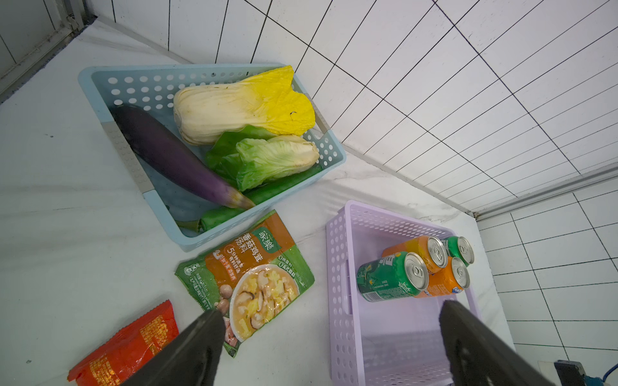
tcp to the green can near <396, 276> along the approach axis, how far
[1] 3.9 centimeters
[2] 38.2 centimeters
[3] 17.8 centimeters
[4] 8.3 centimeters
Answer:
[3] 17.8 centimeters
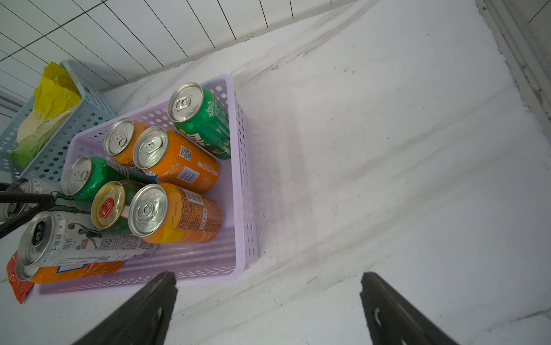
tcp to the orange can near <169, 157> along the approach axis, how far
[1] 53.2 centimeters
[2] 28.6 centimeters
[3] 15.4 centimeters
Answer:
[3] 15.4 centimeters
